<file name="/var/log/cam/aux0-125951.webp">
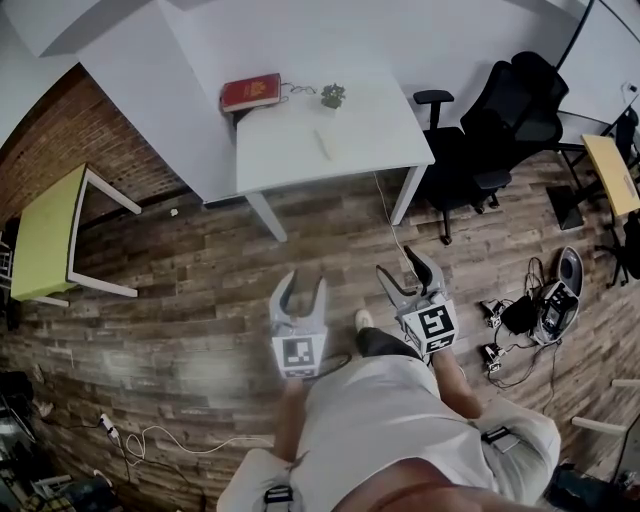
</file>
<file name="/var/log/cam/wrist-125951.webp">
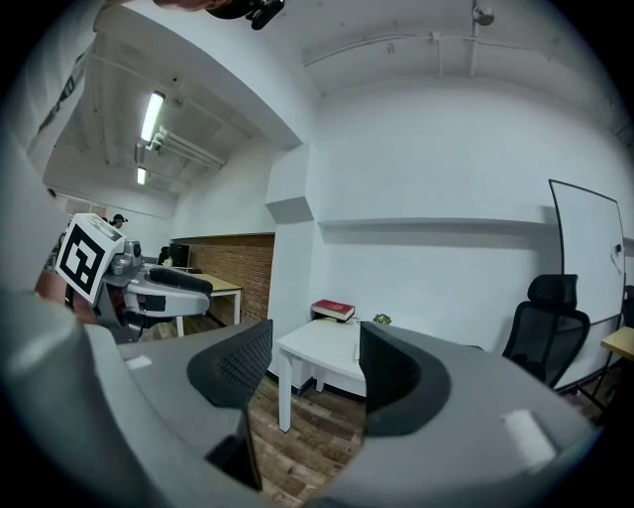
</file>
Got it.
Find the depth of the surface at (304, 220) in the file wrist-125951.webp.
Maybe 113.2cm.
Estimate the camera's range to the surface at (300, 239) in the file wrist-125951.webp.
That's 113.0cm.
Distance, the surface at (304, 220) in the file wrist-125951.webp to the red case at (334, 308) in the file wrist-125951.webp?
It comes to 67.6cm.
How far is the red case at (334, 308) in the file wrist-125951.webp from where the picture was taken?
Maybe 99.2cm.
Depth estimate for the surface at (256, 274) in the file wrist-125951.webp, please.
About 160.3cm.
